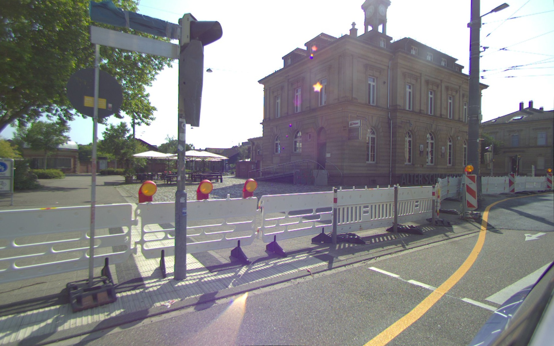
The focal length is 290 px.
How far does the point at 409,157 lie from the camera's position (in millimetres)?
24682

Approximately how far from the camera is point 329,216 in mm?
8793

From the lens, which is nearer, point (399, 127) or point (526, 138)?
point (399, 127)

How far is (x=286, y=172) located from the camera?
78.8 feet

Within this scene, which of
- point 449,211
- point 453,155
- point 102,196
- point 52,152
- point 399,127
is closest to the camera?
point 449,211

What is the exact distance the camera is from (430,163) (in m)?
25.3

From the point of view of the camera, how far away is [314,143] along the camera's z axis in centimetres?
2343

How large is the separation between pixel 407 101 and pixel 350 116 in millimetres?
6877

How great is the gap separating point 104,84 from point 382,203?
6088mm

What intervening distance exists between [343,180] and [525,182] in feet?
37.6

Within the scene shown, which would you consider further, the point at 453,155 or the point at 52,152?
the point at 52,152

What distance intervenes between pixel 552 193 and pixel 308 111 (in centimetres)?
1640

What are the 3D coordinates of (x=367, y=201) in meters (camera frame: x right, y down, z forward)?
(2.22, 0.73, 6.71)

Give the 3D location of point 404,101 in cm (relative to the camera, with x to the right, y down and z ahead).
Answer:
(1067, -537, 2332)

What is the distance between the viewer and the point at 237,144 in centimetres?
3913

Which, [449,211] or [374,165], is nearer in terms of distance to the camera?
[449,211]

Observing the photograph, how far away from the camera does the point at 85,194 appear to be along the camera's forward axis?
15.6 m

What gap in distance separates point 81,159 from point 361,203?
156 ft

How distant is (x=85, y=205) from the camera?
3690mm

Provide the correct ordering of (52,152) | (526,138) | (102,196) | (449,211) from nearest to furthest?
(449,211) < (102,196) < (52,152) < (526,138)

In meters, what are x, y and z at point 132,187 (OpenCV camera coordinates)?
(-10.31, 1.29, 21.06)

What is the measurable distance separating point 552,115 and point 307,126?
48.0 metres

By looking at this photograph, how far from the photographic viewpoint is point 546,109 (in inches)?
1946
